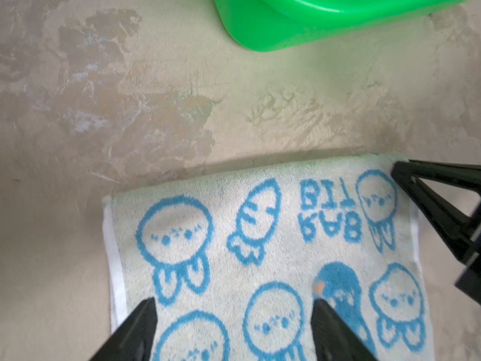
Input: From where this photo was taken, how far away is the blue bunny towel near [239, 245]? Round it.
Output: 18 centimeters.
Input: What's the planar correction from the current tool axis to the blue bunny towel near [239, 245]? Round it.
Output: 1 centimeter right, 5 centimeters down.
